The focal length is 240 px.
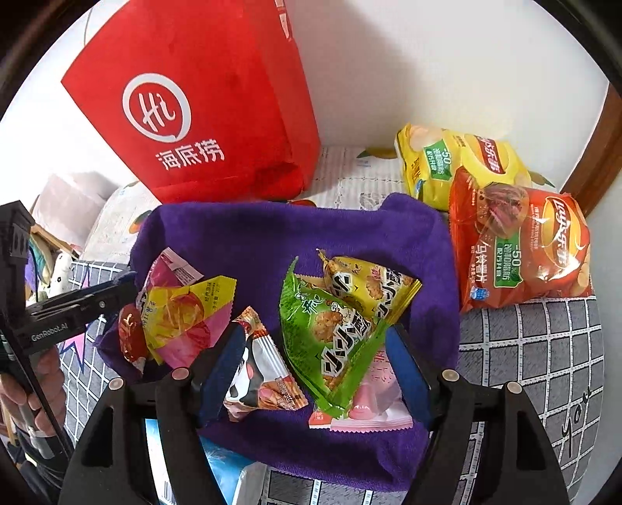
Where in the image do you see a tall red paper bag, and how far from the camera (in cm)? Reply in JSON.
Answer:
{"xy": [201, 117], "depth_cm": 15.8}

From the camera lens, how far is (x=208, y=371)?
0.234ft

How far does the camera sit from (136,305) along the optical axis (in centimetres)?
19.1

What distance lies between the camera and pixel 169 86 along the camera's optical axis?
0.124m

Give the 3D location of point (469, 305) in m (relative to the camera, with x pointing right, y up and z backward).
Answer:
(0.122, -0.032, -0.160)

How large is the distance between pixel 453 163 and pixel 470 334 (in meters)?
0.157

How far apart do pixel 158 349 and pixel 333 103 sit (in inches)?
12.52

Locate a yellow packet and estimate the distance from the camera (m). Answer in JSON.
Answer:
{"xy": [369, 279], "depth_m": 0.154}

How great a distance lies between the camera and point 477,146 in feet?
0.616

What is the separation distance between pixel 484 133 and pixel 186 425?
0.391 m

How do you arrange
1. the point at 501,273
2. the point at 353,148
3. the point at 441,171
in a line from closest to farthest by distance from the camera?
the point at 501,273, the point at 441,171, the point at 353,148

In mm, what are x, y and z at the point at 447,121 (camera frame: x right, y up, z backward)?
(169, 185, -234)

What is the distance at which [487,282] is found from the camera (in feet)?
0.499

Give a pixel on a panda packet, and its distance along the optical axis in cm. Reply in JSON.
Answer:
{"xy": [260, 373], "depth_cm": 12.1}

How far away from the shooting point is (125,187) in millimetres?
384

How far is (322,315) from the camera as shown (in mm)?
130

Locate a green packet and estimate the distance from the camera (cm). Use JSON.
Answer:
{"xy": [330, 329], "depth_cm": 12.9}

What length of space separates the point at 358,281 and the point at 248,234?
13.3 cm

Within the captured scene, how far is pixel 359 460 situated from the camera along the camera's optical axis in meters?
0.126

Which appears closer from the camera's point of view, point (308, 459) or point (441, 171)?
point (308, 459)

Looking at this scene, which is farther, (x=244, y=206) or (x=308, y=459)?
(x=244, y=206)
